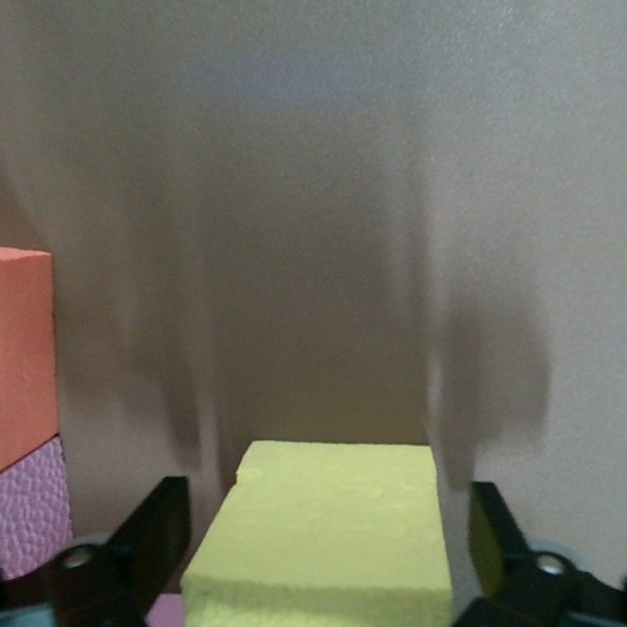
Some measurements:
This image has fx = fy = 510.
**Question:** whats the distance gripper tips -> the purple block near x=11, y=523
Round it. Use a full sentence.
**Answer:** The Euclidean distance from the gripper fingertips to the purple block near x=11, y=523 is 9 centimetres.

